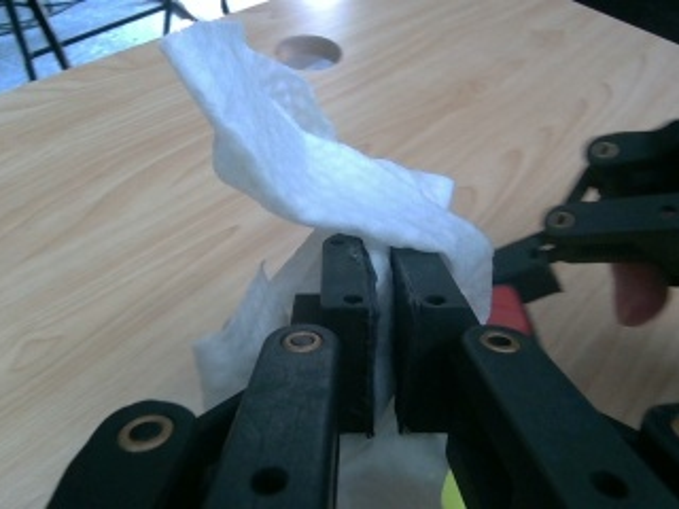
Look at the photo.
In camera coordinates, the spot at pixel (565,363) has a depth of 20 centimeters.
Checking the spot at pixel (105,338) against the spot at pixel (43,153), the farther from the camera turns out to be the spot at pixel (43,153).
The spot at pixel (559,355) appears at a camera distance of 20 centimeters.
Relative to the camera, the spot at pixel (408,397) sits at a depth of 7 centimeters.
